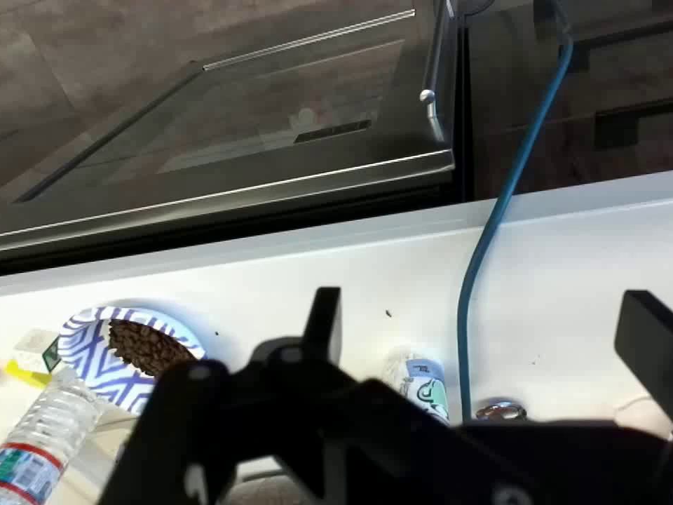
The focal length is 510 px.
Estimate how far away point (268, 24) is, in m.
1.397
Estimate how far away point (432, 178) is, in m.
0.437
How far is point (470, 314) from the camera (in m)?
0.434
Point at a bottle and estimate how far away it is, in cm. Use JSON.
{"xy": [34, 445], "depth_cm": 47.2}
